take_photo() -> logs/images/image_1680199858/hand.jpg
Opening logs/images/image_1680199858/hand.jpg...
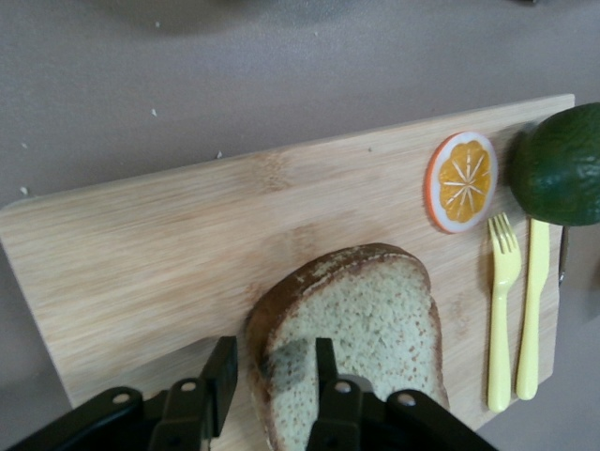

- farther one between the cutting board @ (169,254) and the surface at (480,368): the surface at (480,368)
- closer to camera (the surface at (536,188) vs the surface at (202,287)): the surface at (202,287)
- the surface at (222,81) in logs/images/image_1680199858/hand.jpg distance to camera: 154 mm
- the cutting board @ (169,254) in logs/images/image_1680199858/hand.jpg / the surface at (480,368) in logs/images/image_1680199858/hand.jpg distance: 235 mm
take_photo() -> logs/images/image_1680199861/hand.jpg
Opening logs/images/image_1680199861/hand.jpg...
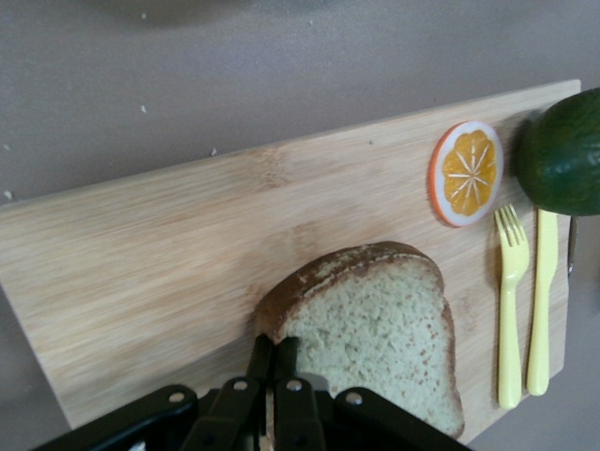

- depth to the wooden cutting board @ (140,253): 134 mm
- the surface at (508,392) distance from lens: 259 mm
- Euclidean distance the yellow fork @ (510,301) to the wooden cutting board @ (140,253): 228 mm
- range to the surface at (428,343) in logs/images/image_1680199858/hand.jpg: 196 mm
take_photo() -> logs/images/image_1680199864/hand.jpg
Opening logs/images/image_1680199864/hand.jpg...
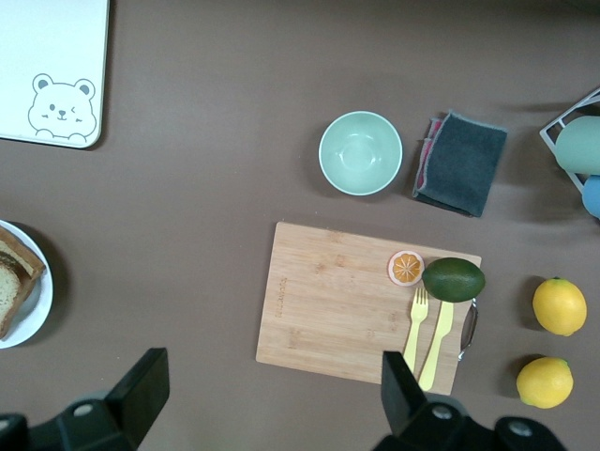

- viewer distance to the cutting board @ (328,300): 586 mm
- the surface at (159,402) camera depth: 141 mm
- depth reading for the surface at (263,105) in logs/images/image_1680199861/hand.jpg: 158 mm
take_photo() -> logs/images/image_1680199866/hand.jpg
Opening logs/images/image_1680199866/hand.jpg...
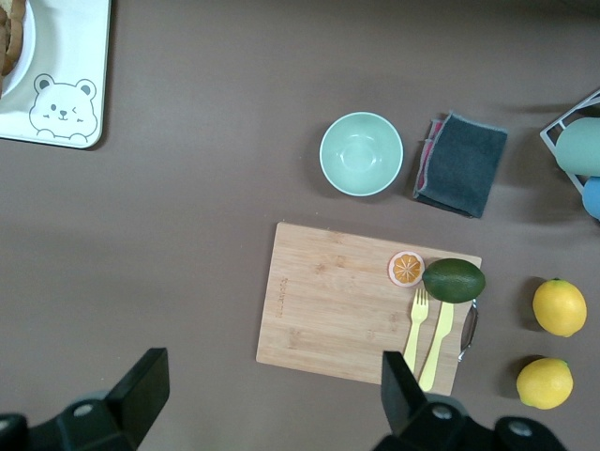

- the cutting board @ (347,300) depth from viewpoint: 584 mm
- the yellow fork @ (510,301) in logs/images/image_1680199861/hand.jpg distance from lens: 240 mm
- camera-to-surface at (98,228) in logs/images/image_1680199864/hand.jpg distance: 611 mm
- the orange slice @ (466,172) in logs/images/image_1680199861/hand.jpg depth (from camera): 198 mm
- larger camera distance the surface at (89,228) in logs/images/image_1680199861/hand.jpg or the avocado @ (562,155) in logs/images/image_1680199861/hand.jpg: the avocado @ (562,155) in logs/images/image_1680199861/hand.jpg
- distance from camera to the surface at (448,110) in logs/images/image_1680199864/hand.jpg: 555 mm
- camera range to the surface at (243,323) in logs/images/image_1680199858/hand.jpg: 165 mm
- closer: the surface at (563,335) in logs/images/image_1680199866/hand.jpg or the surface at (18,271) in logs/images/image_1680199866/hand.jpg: the surface at (563,335) in logs/images/image_1680199866/hand.jpg
